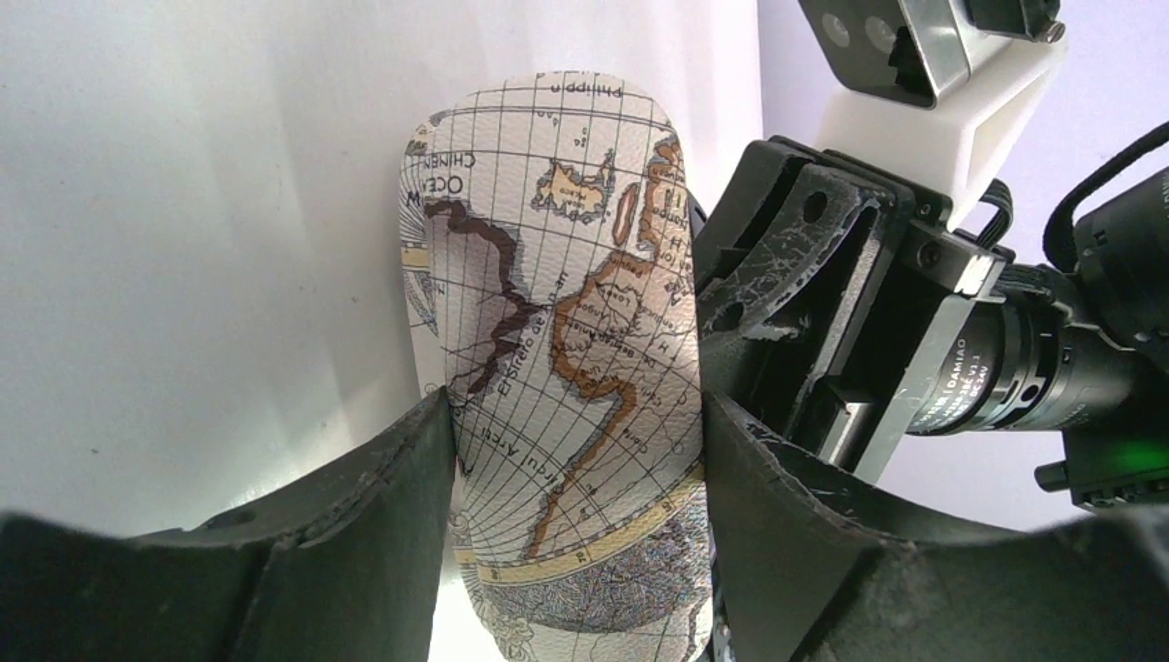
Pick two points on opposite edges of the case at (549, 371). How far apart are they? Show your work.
Real size ≈ 6.7 cm
Opposite edges: (421, 379), (696, 362)
Apparent size = √((696 - 421)² + (379 - 362)²) = 276 px
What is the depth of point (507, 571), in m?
0.142
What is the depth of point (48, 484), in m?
0.099
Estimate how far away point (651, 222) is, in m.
0.124
